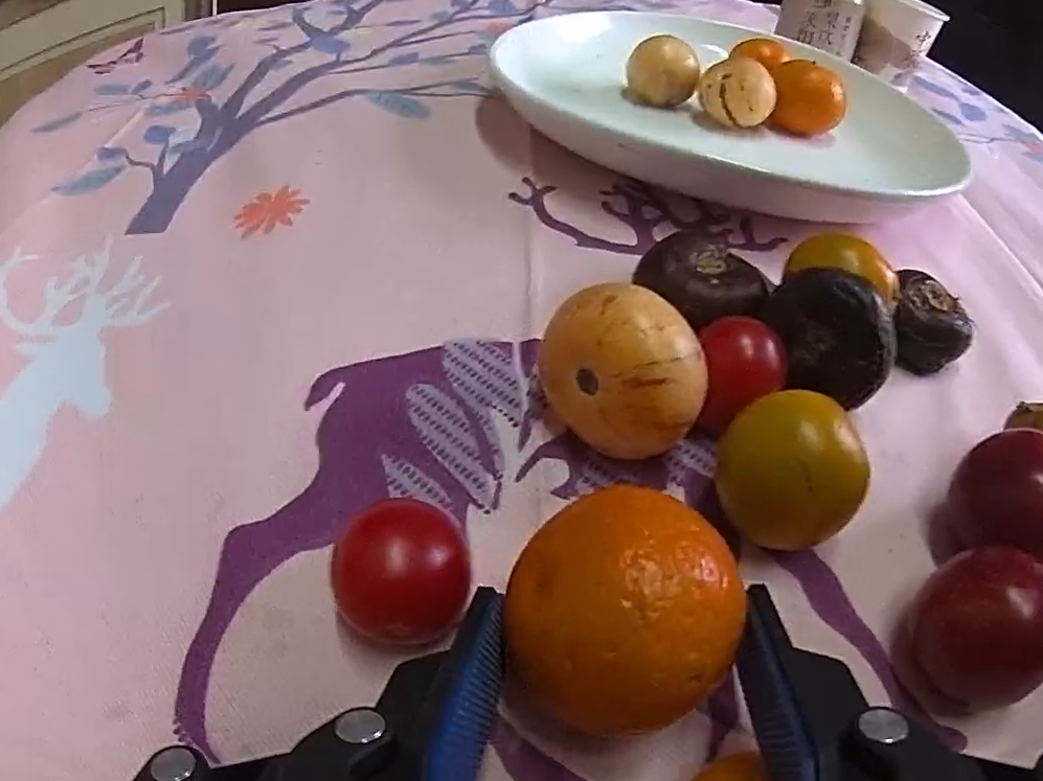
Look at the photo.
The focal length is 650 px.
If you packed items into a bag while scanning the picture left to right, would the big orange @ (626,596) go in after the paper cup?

no

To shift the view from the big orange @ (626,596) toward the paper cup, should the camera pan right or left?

right

